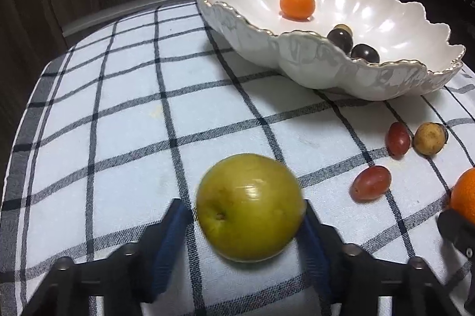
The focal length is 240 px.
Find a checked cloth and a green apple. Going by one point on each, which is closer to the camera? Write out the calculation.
Checked cloth: at (126, 120), depth ≈ 16.4 cm
Green apple: at (250, 204), depth ≈ 8.5 cm
Depths: 8.5 < 16.4
Answer: green apple
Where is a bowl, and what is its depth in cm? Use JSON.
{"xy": [239, 4], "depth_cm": 24.6}
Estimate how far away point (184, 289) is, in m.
0.097
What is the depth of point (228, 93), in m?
0.184
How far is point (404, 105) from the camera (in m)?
0.180
